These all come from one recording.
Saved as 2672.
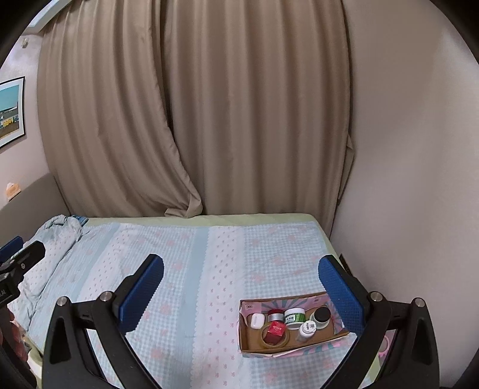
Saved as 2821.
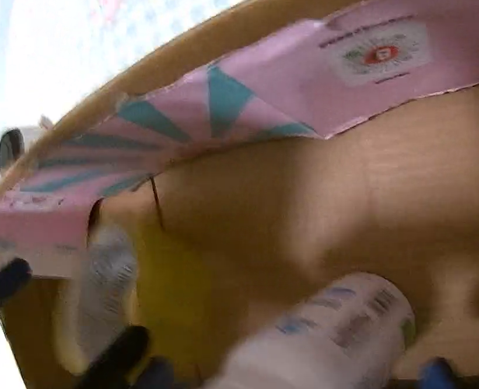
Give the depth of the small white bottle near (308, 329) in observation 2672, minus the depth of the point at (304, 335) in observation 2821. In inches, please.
11.0 inches.

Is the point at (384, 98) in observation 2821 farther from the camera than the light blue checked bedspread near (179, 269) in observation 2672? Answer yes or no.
No.

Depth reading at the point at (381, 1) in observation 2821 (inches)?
2.7 inches.

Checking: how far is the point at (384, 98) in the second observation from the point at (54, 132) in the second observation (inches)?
5.0 inches.

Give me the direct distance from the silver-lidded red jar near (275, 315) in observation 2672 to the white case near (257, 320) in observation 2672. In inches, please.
2.4 inches.

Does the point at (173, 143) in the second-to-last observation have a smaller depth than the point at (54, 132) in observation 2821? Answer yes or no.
No.

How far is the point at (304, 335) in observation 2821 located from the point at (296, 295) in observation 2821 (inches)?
2.8 inches.

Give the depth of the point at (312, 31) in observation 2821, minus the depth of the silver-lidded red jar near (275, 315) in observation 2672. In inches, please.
-16.2 inches.

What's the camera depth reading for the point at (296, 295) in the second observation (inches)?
7.1 inches.

